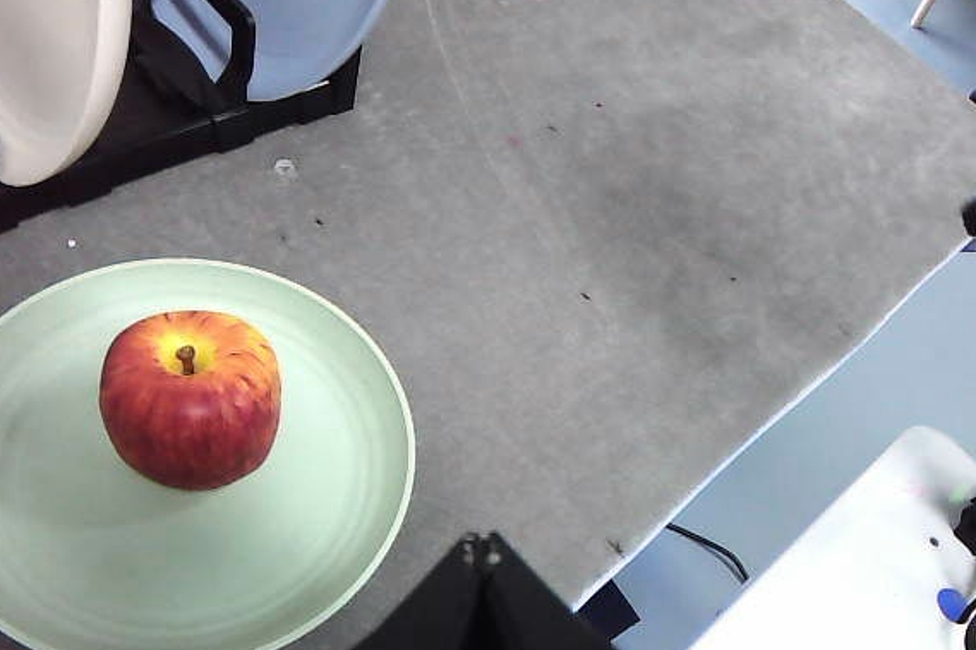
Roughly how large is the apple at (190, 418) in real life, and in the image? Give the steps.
Real size: about 7.4 cm
Edge pixels: (190, 311), (190, 489)
Apparent size = 489 - 311 = 178 px
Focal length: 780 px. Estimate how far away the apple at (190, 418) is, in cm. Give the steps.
Depth = focal length * real size / apparent size = 780 * 7.4 / 178 = 32.4 cm
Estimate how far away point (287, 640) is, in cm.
30.5
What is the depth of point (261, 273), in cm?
38.6
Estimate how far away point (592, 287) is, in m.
0.482
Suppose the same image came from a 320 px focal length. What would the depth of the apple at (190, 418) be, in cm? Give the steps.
Depth = focal length * real size / apparent size = 320 * 7.4 / 178 = 13.3 cm
